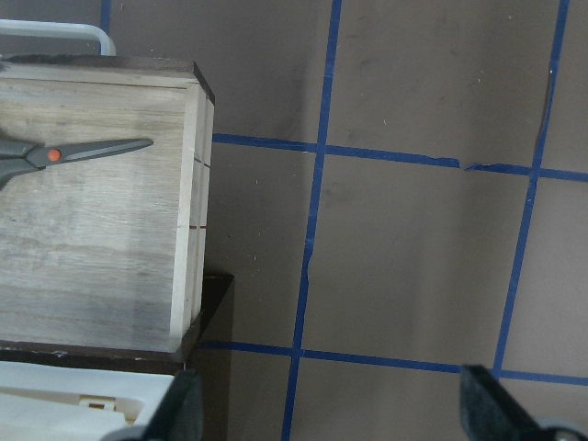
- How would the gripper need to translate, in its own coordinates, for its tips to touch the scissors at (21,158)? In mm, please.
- left: 246 mm; up: 90 mm; forward: 206 mm
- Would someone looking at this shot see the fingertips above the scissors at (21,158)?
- no
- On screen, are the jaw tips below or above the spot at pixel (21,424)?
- above
